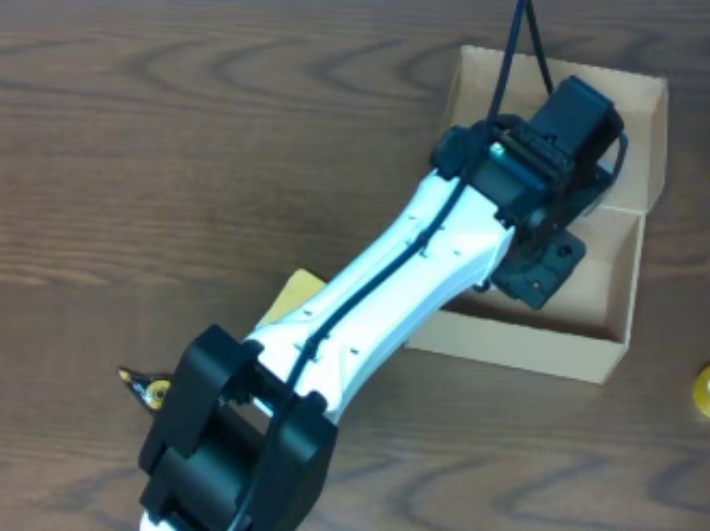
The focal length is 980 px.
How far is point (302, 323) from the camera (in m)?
0.534
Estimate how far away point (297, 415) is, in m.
0.504
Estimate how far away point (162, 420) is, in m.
0.540
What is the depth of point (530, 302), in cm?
77.4
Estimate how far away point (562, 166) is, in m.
0.658
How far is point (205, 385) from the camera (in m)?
0.513
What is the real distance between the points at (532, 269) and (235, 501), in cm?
34.5
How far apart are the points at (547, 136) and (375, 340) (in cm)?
22.0
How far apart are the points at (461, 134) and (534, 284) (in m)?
0.186
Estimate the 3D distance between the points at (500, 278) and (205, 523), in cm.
33.7
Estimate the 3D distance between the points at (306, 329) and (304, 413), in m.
0.051
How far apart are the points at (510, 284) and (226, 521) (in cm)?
33.6
